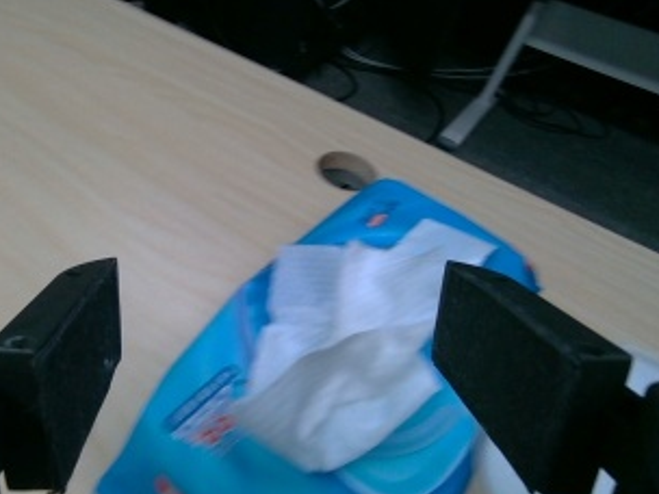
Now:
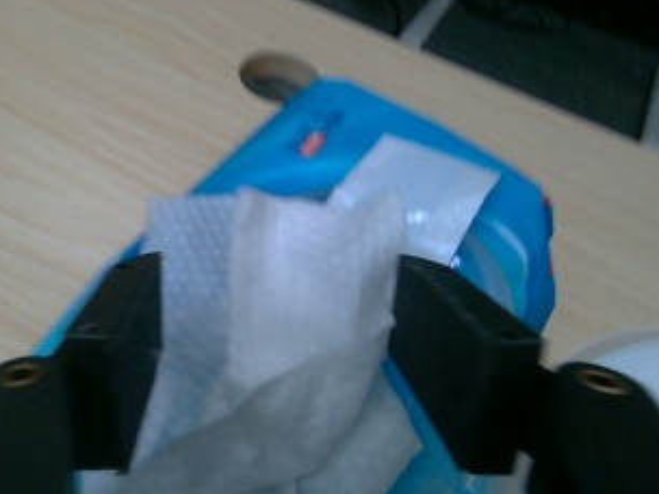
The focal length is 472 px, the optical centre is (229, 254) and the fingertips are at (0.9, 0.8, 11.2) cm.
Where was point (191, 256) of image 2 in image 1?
[302, 280]
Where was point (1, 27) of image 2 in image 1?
[148, 123]
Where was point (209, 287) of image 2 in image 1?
[313, 294]
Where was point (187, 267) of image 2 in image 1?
[300, 286]
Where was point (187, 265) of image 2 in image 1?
[300, 285]
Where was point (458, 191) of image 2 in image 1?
[469, 254]
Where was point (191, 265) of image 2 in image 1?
[302, 285]
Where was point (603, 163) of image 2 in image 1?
[596, 250]
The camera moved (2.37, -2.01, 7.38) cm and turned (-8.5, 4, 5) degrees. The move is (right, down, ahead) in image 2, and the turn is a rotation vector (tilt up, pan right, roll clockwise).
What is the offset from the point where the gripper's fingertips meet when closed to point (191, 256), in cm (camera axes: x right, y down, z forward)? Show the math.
Same point in image 1: (302, 280)
Lens distortion: small
Corrected for the turn = (302, 280) rotated by (8.5, -4, -5) degrees = (268, 205)
Shift in x = 268 - 191 = 77 px
Pixels from centre = 268 - 229 = 39 px
Depth = (focal length · move right - pixels from centre · move ahead) / shift = (472 · 2.37 - 39 · 7.38) / 77 = (1118.64 - 287.82) / 77 = 830.82 / 77 = 10.8 cm
Right of the camera = (x - centre x) · depth / focal length = (191 - 229) · 10.8 / 472 = -0.9 cm
Down from the camera = (y - centre y) · depth / focal length = (256 - 254) · 10.8 / 472 = 0.0 cm
From the fingertips = (right, down, depth) - fingertips = (-0.9, 0.0, 10.8) - (0.9, 0.8, 11.2) = (-1.8, -0.8, -0.4) cm
Would the fingertips close on that exact spot? yes
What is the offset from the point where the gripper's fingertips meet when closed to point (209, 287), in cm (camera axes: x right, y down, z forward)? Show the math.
Same point in image 1: (313, 294)
Lens distortion: small
Corrected for the turn = (313, 294) rotated by (8.5, -4, -5) degrees = (279, 218)
Shift in x = 279 - 209 = 70 px
Pixels from centre = 279 - 229 = 50 px
Depth = (focal length · move right - pixels from centre · move ahead) / shift = (472 · 2.37 - 50 · 7.38) / 70 = (1118.64 - 369) / 70 = 749.64 / 70 = 10.7 cm
Right of the camera = (x - centre x) · depth / focal length = (209 - 229) · 10.7 / 472 = -0.5 cm
Down from the camera = (y - centre y) · depth / focal length = (287 - 254) · 10.7 / 472 = 0.7 cm
From the fingertips = (right, down, depth) - fingertips = (-0.5, 0.7, 10.7) - (0.9, 0.8, 11.2) = (-1.4, -0.1, -0.5) cm
Would the fingertips close on that exact spot? yes
